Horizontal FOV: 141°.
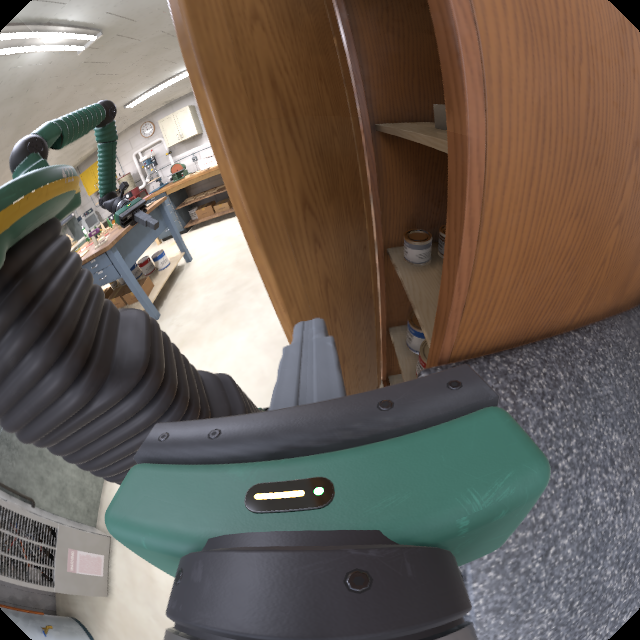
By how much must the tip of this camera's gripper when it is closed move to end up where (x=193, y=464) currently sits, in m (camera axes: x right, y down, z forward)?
(-0.030, 0.030, -0.126)

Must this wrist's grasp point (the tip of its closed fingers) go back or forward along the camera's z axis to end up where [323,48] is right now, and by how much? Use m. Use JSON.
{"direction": "forward", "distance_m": 0.081}

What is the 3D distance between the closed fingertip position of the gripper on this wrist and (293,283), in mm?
150

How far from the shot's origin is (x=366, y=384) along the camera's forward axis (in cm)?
87.2

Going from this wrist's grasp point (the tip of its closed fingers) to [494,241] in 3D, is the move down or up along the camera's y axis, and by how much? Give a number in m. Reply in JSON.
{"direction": "up", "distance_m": 0.085}

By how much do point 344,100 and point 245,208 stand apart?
372 millimetres

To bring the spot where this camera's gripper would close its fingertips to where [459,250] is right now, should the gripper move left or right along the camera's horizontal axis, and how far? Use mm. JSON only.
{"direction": "right", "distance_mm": 134}

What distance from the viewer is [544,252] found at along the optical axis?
0.668ft

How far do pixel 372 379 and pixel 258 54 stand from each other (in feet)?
3.233

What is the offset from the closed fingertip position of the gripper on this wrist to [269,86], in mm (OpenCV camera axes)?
(-50, -268, 15)

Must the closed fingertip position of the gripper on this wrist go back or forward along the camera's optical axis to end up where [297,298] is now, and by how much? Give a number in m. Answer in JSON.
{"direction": "forward", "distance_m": 0.152}

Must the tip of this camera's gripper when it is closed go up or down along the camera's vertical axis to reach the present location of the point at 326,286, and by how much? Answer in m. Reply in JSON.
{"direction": "up", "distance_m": 0.066}

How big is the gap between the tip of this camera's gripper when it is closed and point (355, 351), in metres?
0.489

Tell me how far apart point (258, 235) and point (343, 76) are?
16.53 inches

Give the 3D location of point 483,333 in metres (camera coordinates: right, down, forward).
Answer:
(0.213, 0.018, 0.292)

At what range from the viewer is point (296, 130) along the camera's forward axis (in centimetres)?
26.6

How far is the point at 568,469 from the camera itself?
168 millimetres

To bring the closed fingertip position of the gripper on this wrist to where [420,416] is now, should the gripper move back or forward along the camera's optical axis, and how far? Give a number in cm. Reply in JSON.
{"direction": "back", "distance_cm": 12.7}

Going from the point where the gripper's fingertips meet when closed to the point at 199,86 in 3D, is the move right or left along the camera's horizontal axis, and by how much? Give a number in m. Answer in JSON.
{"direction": "left", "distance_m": 0.094}

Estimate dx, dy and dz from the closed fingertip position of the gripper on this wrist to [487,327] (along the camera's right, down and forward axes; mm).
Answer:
(219, -1, 99)
